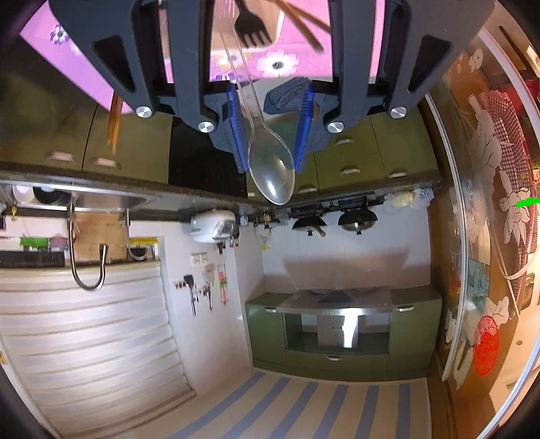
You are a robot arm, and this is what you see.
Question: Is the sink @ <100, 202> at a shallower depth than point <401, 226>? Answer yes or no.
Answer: Yes.

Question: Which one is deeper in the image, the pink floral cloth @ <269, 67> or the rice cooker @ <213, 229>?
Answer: The rice cooker.

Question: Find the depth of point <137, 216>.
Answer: About 1.16 metres.

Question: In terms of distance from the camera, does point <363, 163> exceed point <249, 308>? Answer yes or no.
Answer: No.

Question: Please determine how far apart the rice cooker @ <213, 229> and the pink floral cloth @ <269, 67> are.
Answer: About 1.10 metres.

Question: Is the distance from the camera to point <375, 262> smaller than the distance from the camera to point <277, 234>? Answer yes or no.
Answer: Yes.

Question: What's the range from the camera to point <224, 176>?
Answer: About 1.17 metres.

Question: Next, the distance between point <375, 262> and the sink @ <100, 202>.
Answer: About 2.06 metres.

